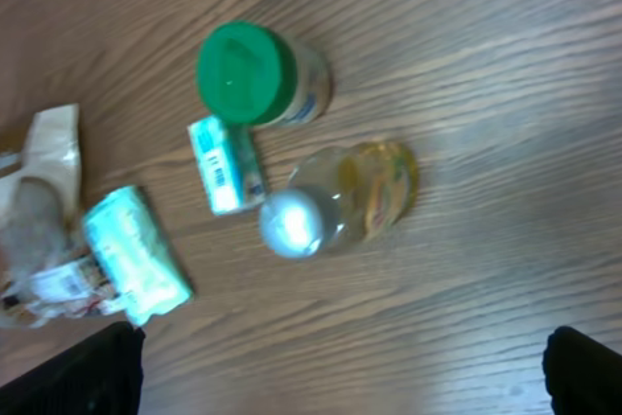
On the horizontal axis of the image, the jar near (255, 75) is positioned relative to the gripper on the left.
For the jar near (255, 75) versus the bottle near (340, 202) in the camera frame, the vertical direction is up.
